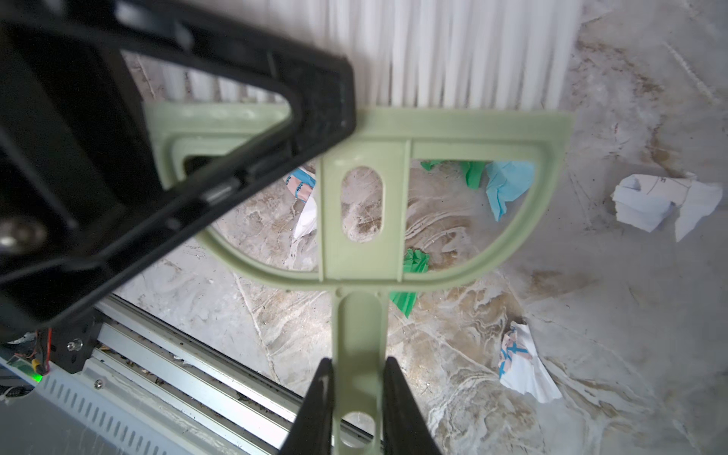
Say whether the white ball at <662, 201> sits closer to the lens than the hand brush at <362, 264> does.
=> Nope.
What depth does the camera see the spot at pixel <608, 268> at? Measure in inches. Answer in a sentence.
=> Along the camera's viewing axis, the spot at pixel <608, 268> is 9.1 in out.
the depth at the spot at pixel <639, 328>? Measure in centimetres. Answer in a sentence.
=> From where the picture was taken, the spot at pixel <639, 328> is about 22.3 cm away.
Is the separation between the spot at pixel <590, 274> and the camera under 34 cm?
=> Yep.
